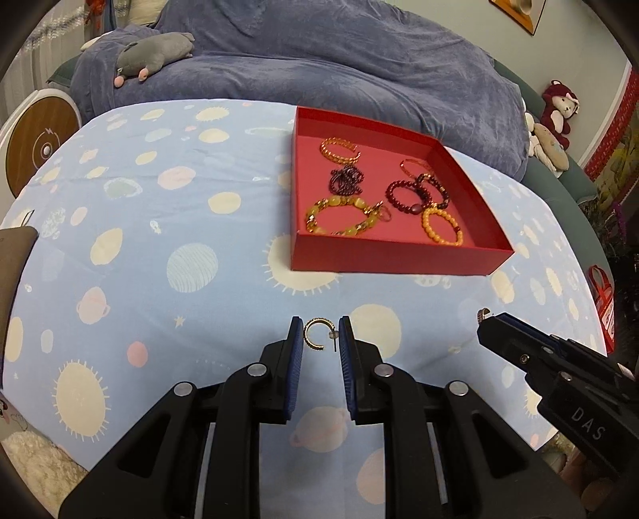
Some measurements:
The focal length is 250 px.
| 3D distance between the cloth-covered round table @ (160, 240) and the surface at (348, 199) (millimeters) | 196 |
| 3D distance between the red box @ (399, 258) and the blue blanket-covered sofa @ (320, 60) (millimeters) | 1154 |
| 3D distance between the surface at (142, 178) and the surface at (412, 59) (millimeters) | 1327 |
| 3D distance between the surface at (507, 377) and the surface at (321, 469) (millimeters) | 204 |
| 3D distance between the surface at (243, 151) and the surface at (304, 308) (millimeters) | 227 |
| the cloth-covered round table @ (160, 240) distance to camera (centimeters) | 19.2 |
